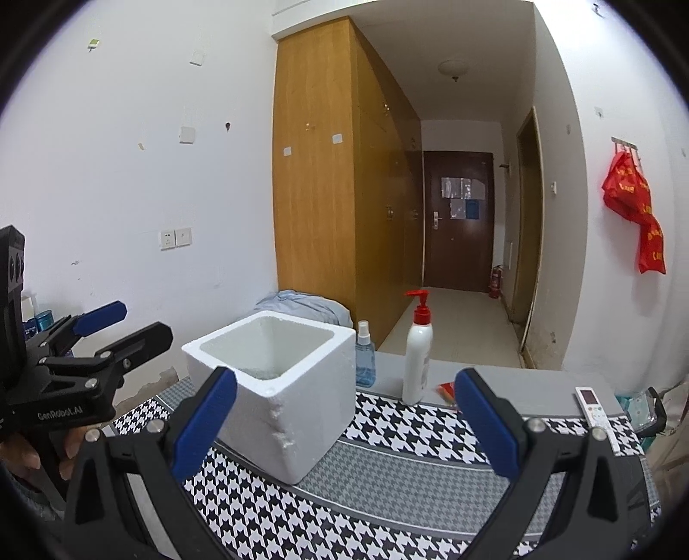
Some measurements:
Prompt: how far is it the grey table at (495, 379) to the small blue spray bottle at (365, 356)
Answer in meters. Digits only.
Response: 0.280

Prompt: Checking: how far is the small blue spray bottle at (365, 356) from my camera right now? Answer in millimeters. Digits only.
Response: 476

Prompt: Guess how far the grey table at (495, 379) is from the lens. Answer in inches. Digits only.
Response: 18.0

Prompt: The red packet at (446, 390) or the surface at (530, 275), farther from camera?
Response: surface at (530, 275)

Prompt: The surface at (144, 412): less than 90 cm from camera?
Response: yes

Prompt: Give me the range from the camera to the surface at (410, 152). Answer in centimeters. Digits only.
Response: 266.1

